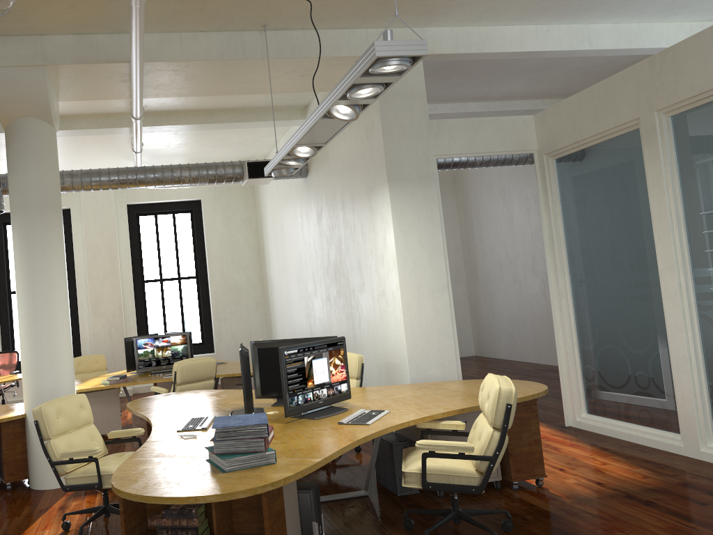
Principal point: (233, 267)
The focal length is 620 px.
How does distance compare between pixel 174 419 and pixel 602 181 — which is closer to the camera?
pixel 174 419

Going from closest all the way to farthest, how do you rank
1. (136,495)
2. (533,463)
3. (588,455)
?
(136,495) < (533,463) < (588,455)

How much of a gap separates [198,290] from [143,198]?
7.50 ft

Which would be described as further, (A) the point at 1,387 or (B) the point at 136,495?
(A) the point at 1,387

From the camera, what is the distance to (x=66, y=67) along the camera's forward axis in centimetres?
618

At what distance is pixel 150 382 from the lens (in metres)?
8.12

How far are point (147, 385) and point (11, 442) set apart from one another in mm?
6594

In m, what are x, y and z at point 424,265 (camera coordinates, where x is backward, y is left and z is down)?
(-6.50, -2.01, -0.02)

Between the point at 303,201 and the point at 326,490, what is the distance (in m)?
5.38

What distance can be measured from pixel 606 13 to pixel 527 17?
92cm

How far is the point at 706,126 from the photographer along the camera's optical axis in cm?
491

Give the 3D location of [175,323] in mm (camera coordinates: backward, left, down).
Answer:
(-20746, 1950, 1883)

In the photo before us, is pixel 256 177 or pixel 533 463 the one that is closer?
pixel 533 463

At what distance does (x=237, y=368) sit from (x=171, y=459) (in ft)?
16.5

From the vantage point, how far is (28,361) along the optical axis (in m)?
6.15

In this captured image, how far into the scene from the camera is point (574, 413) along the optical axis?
6567 mm

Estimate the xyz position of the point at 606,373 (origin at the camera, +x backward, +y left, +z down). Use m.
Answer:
(-6.18, -3.73, 1.06)

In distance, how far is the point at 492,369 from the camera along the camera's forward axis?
37.6 feet

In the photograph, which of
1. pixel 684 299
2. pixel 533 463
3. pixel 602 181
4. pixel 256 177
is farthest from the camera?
pixel 256 177

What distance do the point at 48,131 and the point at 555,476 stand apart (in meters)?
5.66

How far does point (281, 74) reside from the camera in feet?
22.7

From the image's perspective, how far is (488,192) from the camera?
42.2 ft

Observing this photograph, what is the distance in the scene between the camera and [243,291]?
1321 centimetres
